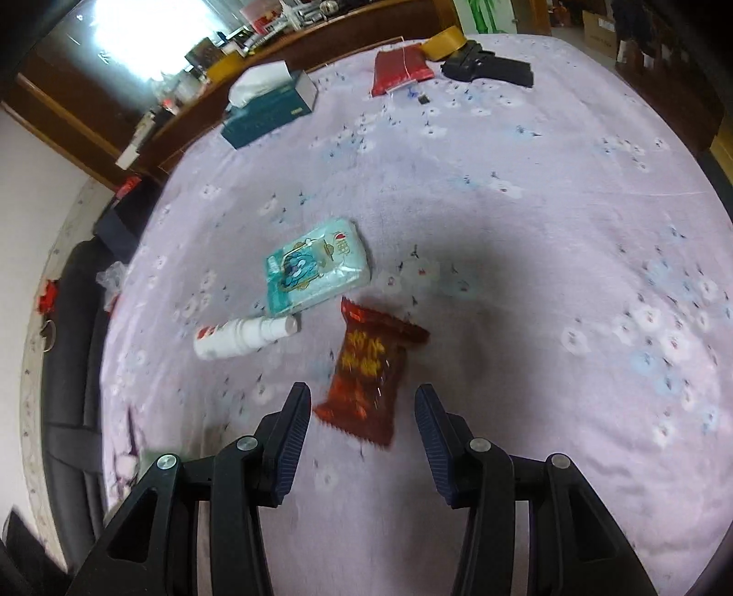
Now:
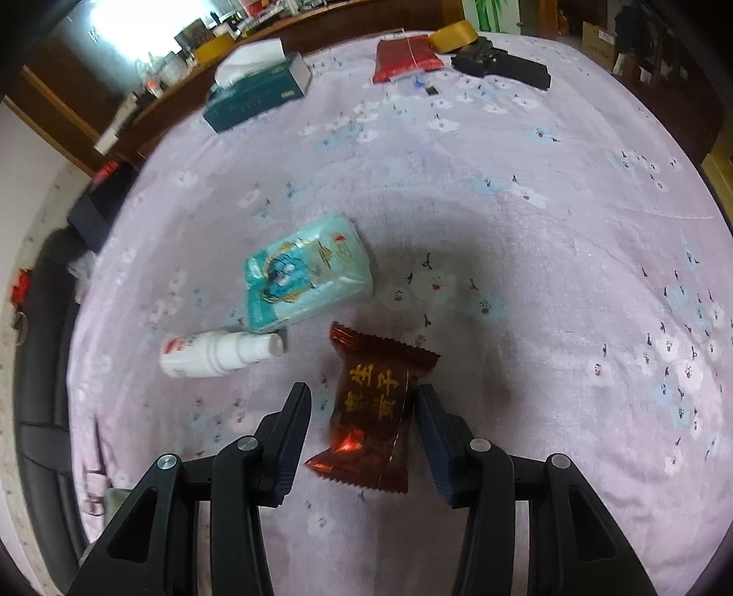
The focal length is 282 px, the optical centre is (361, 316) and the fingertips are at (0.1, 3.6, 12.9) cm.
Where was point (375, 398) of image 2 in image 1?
[364, 357]
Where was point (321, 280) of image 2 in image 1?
[325, 270]
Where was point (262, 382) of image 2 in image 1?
[280, 359]
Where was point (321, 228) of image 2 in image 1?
[326, 228]
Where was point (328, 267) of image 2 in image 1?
[331, 260]
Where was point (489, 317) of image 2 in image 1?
[468, 296]
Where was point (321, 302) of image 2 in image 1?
[327, 288]
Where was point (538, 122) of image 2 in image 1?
[521, 119]
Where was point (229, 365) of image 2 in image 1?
[253, 344]
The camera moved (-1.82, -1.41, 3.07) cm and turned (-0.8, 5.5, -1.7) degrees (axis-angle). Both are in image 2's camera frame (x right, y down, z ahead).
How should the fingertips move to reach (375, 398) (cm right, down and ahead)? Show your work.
Match in image 1: (364, 357)
Lens distortion: small
With the camera's turn undone = (364, 357) rotated by (0.8, -5.5, 1.7) degrees = (336, 353)
Parallax in y = 353 − 398 = -45 px
Pixels from centre = 353 − 316 = 37 px
Depth = (focal length × move down − pixels from centre × move ahead) ÷ parallax = (282 × (-1.41) − 37 × 3.07) ÷ (-45) = (-397.62 − 113.59) ÷ (-45) = -511.21 ÷ (-45) = 11.4 cm
Right of the camera = (x − centre x) × depth ÷ focal length = (375 − 361) × 11.4 ÷ 282 = 0.6 cm
Down from the camera = (y − centre y) × depth ÷ focal length = (398 − 316) × 11.4 ÷ 282 = 3.3 cm
Offset = (right, down, depth) − fingertips = (0.6, 3.3, 11.4) − (0.1, 3.6, 12.9) = (0.5, -0.3, -1.5) cm
Between the fingers? yes
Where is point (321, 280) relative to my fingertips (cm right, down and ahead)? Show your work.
Match in image 1: (325, 270)
Lens distortion: small
With the camera's turn undone = (325, 270) rotated by (0.8, -5.5, 1.7) degrees = (298, 264)
Parallax in x = 298 − 321 = -23 px
Pixels from centre = 298 − 361 = -63 px
Depth = (focal length × move right − pixels from centre × move ahead) ÷ parallax = (282 × (-1.82) − (-63) × 3.07) ÷ (-23) = (-513.24 − (-193.41)) ÷ (-23) = -319.83 ÷ (-23) = 13.9 cm
Right of the camera = (x − centre x) × depth ÷ focal length = (321 − 361) × 13.9 ÷ 282 = -2.0 cm
Down from the camera = (y − centre y) × depth ÷ focal length = (280 − 316) × 13.9 ÷ 282 = -1.8 cm
Offset = (right, down, depth) − fingertips = (-2.0, -1.8, 13.9) − (0.1, 3.6, 12.9) = (-2.1, -5.4, 1.0) cm
Between the fingers? no
